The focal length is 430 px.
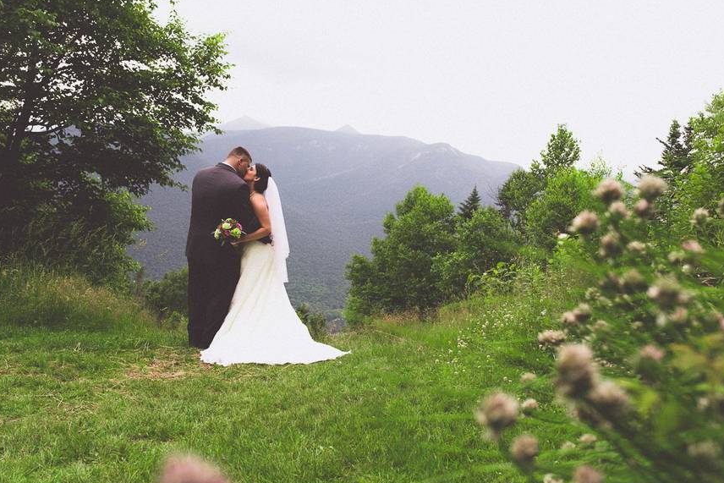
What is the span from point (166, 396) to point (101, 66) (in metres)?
12.9

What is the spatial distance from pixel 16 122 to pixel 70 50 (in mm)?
2604

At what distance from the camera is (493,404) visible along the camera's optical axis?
1.92ft

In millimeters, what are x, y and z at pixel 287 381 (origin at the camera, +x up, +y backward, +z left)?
(-1581, -4830, 841)

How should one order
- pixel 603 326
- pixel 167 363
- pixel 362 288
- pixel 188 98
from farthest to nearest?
1. pixel 362 288
2. pixel 188 98
3. pixel 167 363
4. pixel 603 326

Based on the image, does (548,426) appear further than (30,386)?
No

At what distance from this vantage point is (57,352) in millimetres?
5343

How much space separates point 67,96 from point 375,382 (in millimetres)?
13183

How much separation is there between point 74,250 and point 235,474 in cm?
836

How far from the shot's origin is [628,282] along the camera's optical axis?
2.72ft

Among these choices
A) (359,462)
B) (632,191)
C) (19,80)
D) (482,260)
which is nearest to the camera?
(632,191)

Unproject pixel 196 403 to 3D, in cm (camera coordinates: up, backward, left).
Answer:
(-148, -392, 150)

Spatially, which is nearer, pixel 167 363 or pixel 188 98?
pixel 167 363

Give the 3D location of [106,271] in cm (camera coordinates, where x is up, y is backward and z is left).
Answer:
(-74, -1079, 632)

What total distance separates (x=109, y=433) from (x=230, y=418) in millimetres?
847

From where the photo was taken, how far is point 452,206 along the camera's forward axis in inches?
1693

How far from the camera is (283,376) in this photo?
16.7 ft

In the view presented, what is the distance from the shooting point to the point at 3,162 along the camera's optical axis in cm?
1186

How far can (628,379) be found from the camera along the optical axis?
40.1 inches

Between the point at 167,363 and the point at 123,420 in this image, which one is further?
the point at 167,363

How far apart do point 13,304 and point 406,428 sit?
6866 mm

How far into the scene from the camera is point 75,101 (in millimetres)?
12431

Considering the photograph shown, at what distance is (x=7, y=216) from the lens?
433 inches
